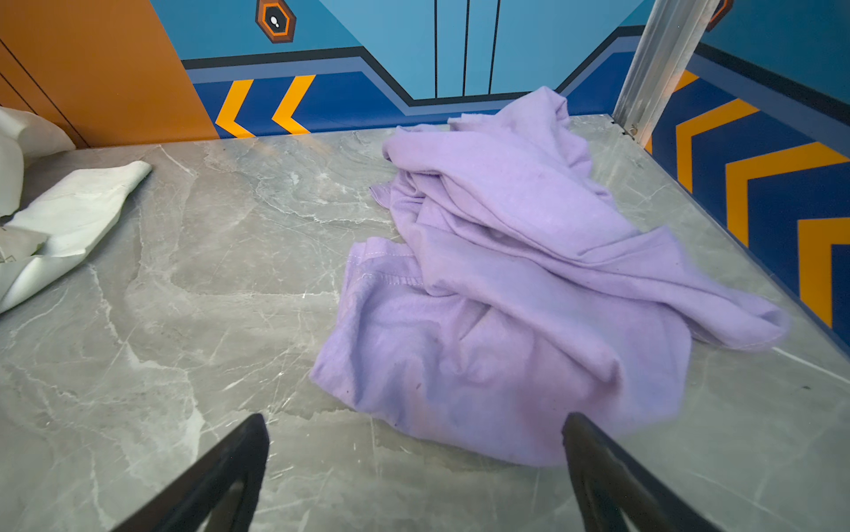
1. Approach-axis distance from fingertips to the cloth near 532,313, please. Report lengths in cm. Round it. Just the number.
6
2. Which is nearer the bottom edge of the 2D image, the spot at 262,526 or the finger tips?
the spot at 262,526
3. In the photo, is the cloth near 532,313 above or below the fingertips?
above
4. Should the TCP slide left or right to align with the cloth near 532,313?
right
